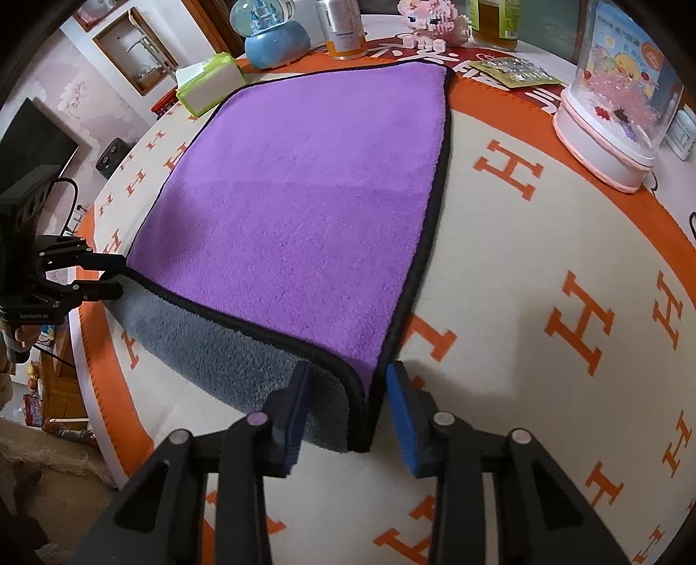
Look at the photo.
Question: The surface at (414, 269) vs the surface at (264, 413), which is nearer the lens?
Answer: The surface at (264, 413)

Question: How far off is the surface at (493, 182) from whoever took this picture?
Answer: 146 mm

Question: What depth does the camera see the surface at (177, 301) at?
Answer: 164 mm

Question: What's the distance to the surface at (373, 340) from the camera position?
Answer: 131 mm

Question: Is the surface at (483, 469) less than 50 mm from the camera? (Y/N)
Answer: N

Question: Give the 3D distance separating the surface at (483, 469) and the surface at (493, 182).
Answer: 163 mm

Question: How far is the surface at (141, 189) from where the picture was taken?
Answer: 264 mm

